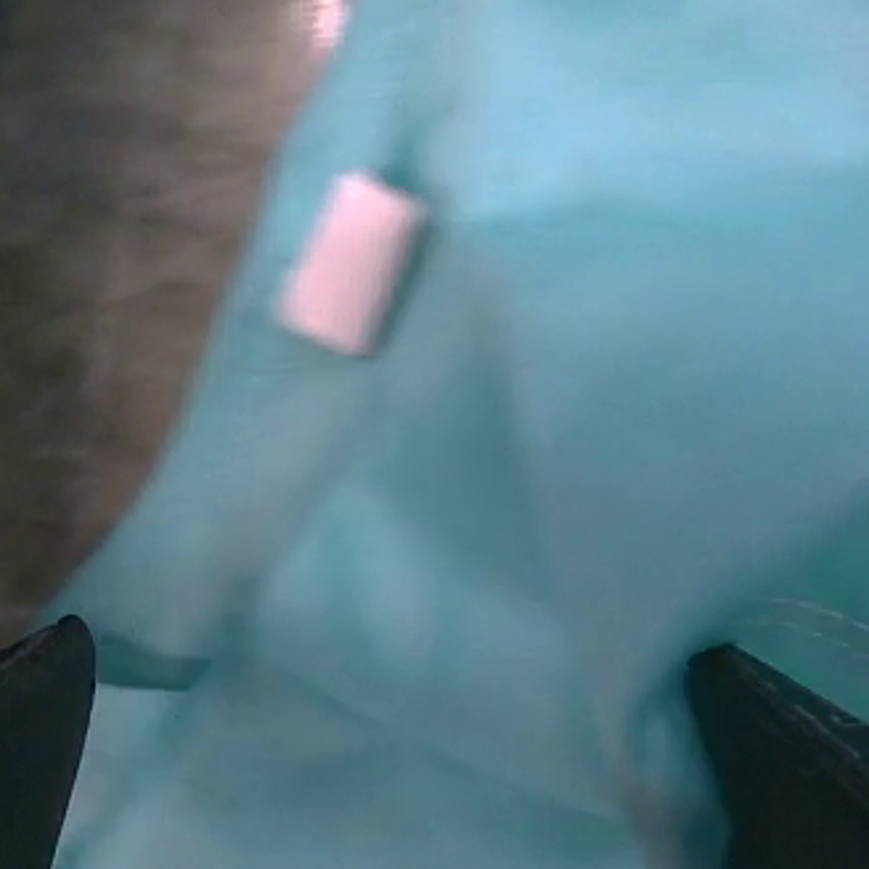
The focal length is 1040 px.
To tow the teal cloth at (x=833, y=337) toward the nearer side edge of the picture, do you pull it right?
Yes
If the teal cloth at (x=833, y=337) gets towed away from the middle of the image, which side goes last, left or right?
Left
